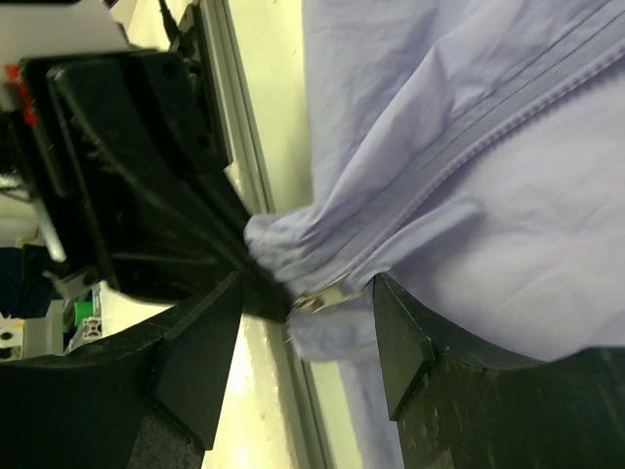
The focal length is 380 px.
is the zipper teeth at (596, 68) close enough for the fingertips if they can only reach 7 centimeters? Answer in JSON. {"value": false}
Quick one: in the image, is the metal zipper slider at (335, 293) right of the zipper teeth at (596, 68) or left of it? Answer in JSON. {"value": "left"}
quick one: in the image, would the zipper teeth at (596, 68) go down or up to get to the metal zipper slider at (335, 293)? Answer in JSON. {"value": "down"}
